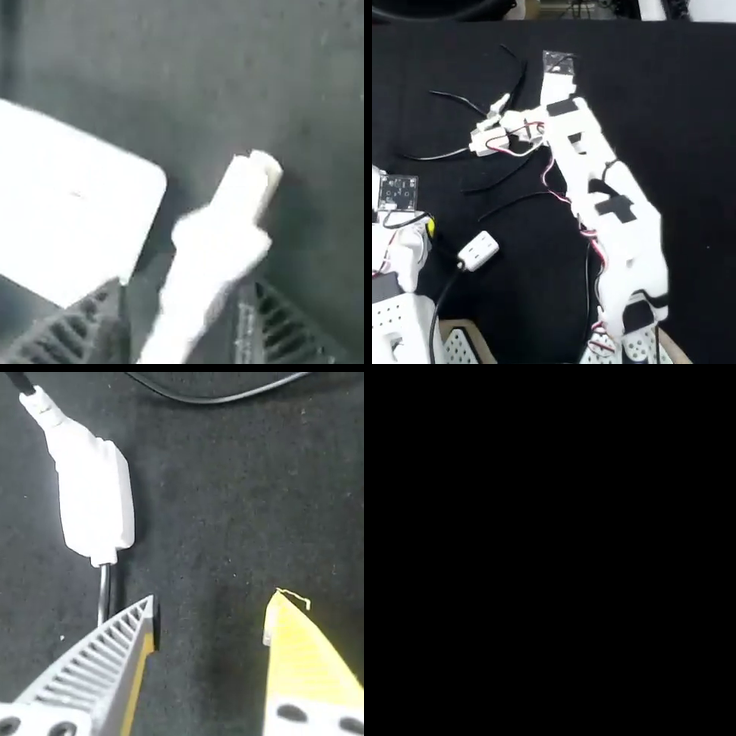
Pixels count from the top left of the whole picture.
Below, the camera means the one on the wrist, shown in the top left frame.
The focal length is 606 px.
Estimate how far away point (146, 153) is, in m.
0.135
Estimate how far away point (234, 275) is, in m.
0.119
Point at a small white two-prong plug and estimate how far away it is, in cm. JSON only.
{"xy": [202, 256], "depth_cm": 11.7}
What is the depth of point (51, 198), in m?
0.124
